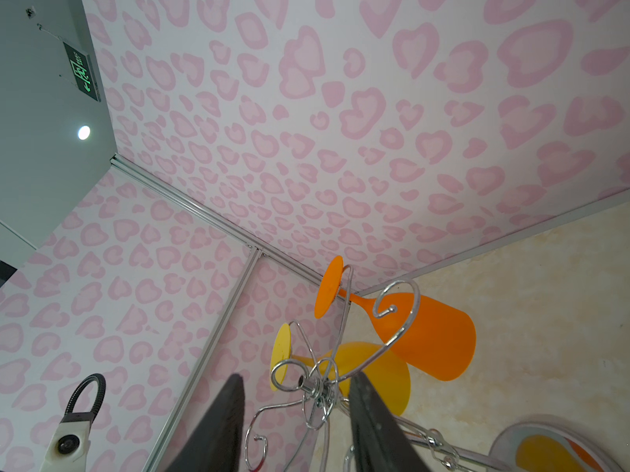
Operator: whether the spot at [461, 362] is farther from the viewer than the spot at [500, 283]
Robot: no
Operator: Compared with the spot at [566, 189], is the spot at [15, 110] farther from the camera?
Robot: yes
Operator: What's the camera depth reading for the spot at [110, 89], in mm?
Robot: 641 millimetres
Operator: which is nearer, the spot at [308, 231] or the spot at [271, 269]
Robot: the spot at [308, 231]
